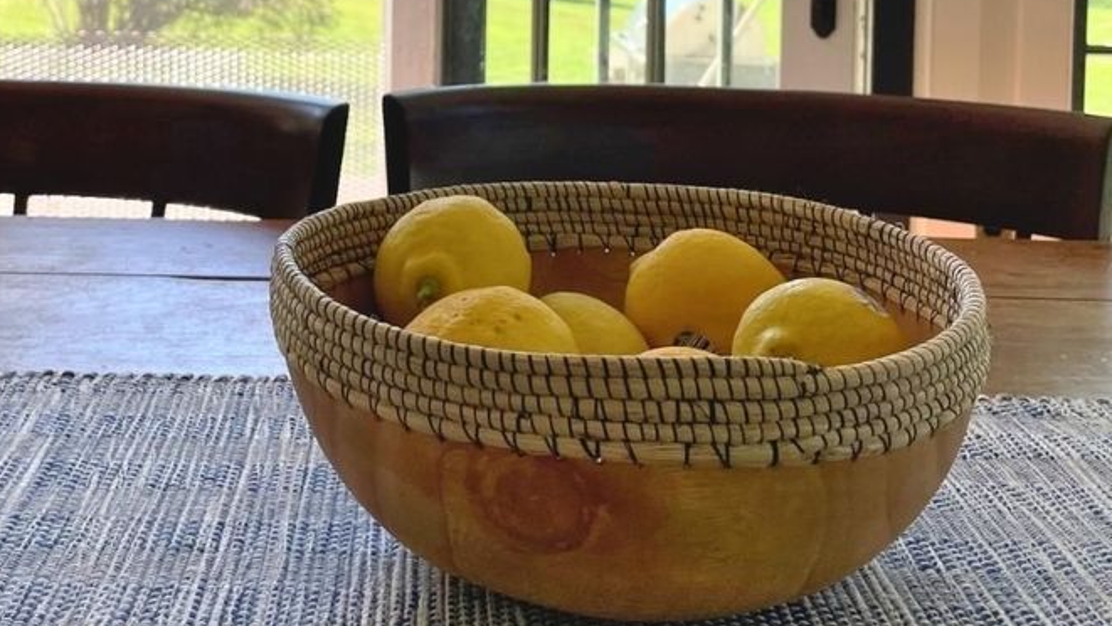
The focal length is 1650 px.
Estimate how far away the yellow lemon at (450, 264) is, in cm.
63.7
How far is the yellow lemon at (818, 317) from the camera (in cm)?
55.8
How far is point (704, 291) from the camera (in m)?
0.627
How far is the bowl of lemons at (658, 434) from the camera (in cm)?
49.6
